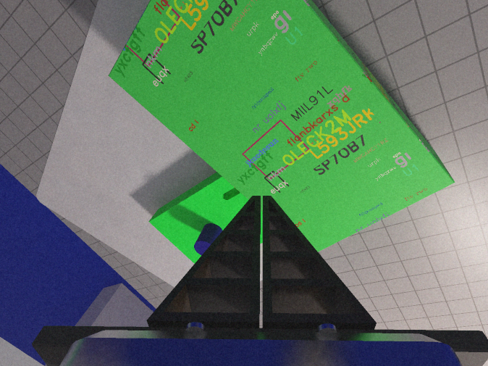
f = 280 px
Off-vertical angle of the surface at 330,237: 90°
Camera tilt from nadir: 37°
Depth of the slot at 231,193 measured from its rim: 0.9 centimeters
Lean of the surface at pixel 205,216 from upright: 90°
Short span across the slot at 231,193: 0.9 centimeters
